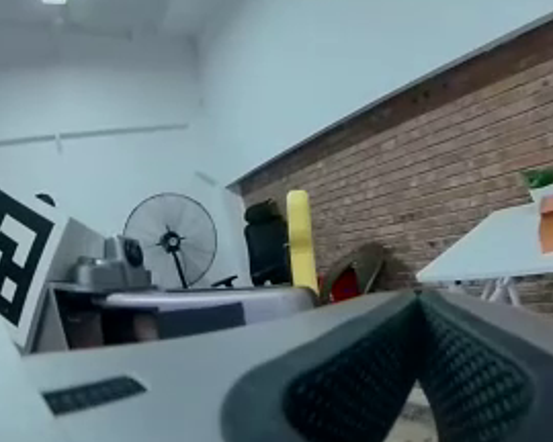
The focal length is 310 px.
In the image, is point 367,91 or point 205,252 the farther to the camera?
point 205,252

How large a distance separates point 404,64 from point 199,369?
152.0 cm

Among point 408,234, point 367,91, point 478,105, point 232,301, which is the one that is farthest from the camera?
point 408,234

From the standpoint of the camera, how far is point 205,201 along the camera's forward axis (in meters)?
3.484

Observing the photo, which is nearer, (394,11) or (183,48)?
(394,11)

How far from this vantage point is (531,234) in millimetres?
661

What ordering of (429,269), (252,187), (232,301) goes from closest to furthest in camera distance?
(232,301), (429,269), (252,187)

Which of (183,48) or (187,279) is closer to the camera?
(187,279)

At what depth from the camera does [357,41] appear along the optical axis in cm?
146.1

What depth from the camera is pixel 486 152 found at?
1142 millimetres

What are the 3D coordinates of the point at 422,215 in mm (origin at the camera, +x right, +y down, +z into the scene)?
(771, -3, 1564)

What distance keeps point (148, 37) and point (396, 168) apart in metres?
3.174

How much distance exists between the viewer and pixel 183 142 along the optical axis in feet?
11.210

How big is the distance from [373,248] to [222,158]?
2.018m

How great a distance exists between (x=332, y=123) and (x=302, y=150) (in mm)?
591

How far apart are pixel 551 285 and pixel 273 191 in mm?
2305

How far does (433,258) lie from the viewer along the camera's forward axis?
1588mm

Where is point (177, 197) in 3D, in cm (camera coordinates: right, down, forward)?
(-89.4, -18.9, 299.5)

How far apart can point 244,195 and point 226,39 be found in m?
1.573

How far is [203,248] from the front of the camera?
3097 mm

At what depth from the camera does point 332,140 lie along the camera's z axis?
2.039 m

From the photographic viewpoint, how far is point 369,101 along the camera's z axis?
149.9 centimetres

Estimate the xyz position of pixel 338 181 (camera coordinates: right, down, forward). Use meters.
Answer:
(0.408, -0.262, 2.088)
